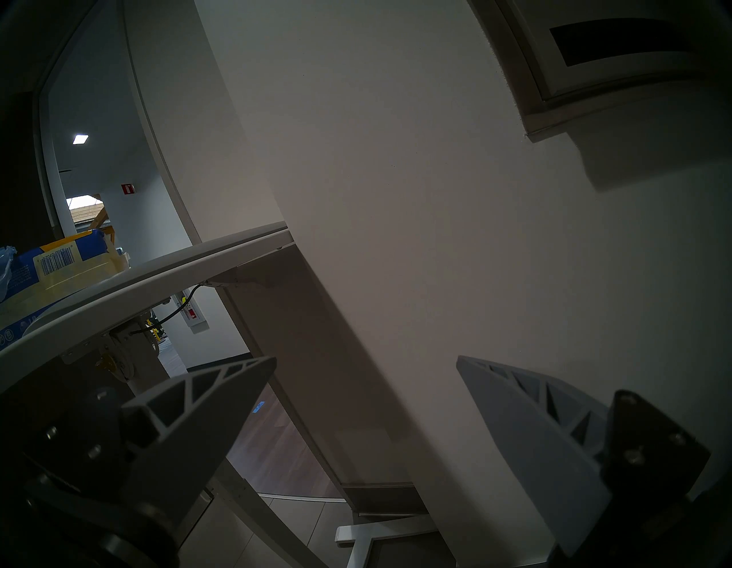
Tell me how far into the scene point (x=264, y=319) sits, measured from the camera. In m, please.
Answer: That's 0.756 meters.
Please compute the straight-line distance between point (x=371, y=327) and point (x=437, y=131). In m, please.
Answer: Straight line: 0.240 meters.
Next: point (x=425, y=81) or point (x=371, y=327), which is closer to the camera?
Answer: Point (x=425, y=81).
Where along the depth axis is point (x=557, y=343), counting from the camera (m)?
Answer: Somewhere near 0.304 meters.
